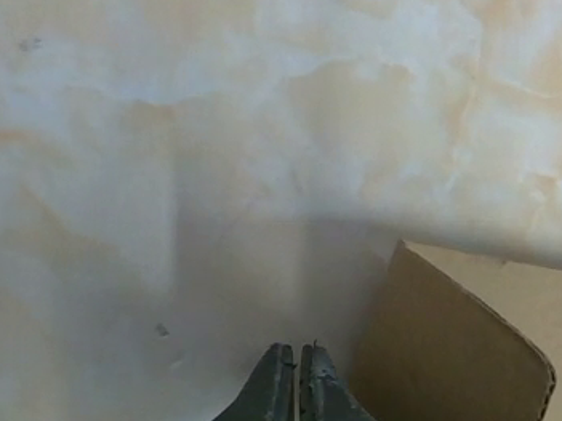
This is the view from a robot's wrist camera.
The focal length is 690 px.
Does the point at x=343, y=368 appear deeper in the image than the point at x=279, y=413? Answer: yes
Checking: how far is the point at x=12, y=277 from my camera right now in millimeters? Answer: 126 millimetres
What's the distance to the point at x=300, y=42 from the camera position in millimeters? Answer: 148 millimetres
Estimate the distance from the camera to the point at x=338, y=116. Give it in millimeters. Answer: 153 millimetres
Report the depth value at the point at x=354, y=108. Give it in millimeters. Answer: 155 millimetres
